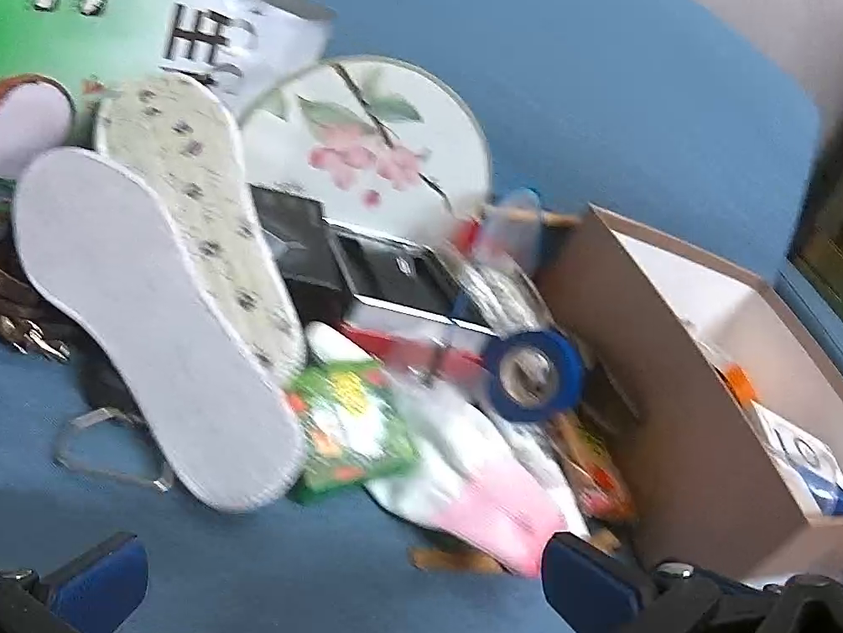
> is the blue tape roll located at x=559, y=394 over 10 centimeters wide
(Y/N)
N.
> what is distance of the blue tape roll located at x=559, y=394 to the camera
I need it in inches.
13.9 inches.
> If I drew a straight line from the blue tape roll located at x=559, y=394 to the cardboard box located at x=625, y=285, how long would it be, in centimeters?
11.6 centimeters.
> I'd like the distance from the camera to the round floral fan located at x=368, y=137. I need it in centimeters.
41.6 centimeters.
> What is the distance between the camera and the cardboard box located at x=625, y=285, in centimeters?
40.4 centimeters.
